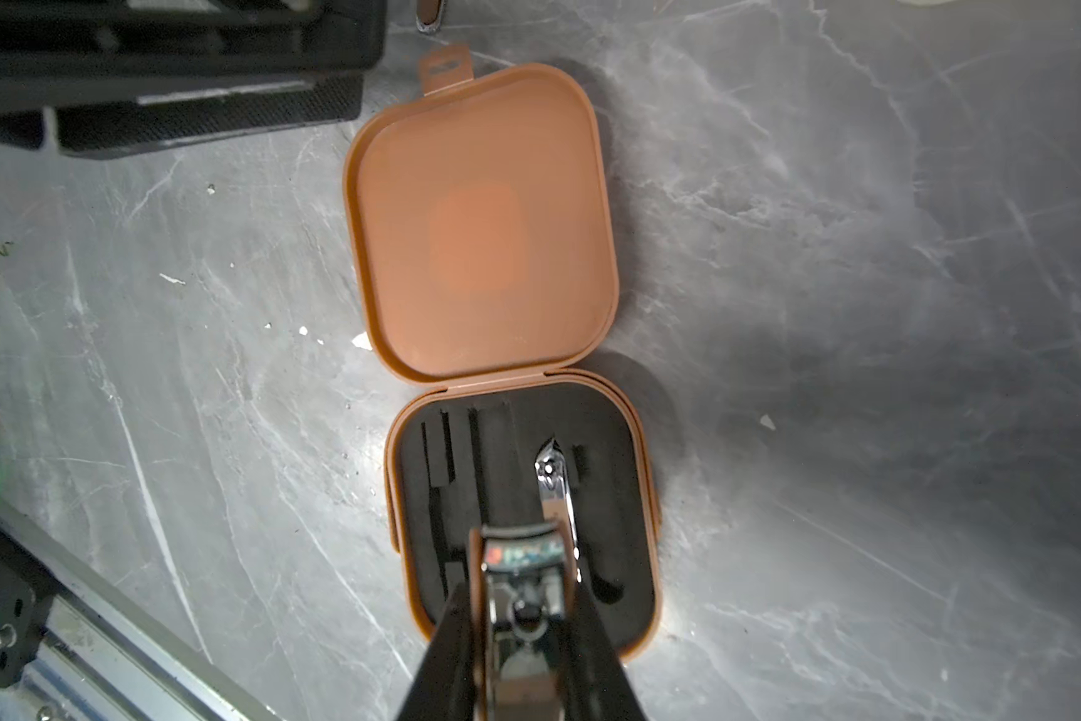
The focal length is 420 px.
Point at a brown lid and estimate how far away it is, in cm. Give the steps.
Position in the image: (474, 181)
Endpoints: (454, 45), (501, 377)
Apparent size = √((501 − 454)² + (377 − 45)²) = 335 px
True size ≈ 13.9 cm
Depth = focal length × true size / apparent size = 420 × 13.9 / 335 = 17.4 cm
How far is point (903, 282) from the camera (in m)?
0.150
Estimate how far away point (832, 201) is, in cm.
15.4
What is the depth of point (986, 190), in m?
0.143
